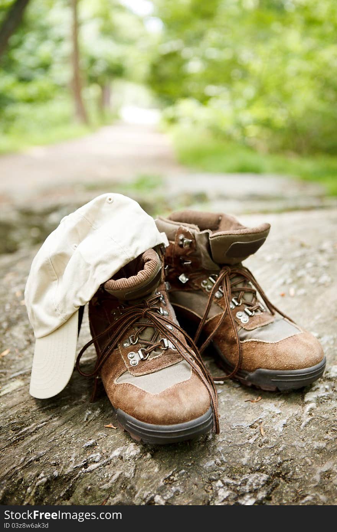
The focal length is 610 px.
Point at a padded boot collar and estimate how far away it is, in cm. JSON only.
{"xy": [218, 234], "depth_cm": 69.5}
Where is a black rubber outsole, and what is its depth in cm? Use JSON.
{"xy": [275, 376], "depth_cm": 67.1}
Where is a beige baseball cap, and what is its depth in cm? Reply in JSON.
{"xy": [79, 278], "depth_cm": 64.8}
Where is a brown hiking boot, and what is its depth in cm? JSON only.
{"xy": [148, 357], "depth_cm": 65.0}
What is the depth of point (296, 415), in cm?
66.3
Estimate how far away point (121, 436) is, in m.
0.639
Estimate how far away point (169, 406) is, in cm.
59.3
